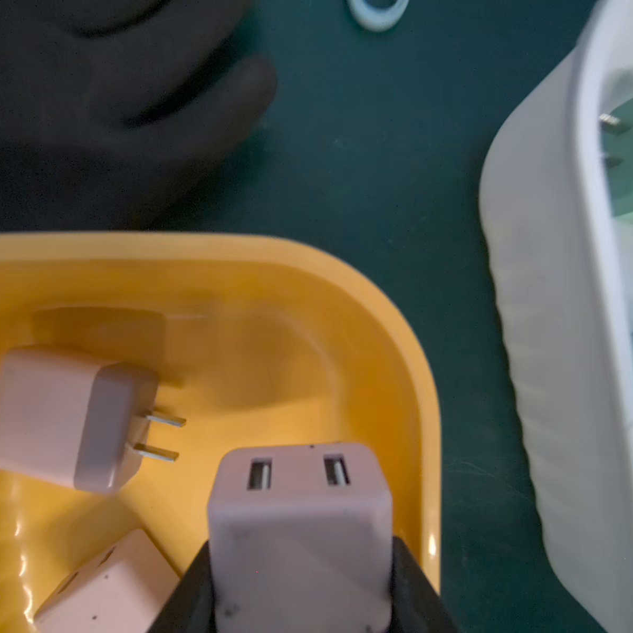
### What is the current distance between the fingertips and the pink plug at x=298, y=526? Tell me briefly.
2.8cm in a straight line.

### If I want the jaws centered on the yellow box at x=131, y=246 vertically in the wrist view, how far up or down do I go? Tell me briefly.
About 6.8cm up.

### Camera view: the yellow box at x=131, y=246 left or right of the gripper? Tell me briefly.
From what I can see, left.

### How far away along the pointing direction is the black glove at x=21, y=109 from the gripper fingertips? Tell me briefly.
Still 6.4cm.

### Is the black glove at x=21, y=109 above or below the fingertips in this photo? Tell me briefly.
In the photo, the black glove at x=21, y=109 is above the fingertips.

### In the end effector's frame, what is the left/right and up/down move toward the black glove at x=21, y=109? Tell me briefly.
The gripper should go 8.6cm left and 9.8cm up.

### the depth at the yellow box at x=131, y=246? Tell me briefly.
About 8.6cm.

